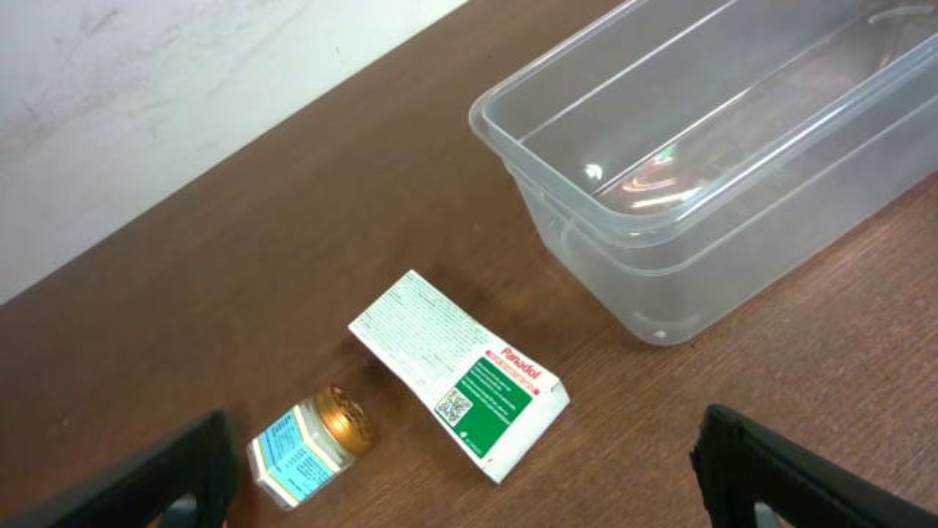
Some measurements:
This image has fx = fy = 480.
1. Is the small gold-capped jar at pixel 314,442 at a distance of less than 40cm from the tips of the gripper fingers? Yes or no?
Yes.
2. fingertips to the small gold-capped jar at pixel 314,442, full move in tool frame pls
Left by 7.3cm, then down by 10.1cm, then forward by 9.2cm.
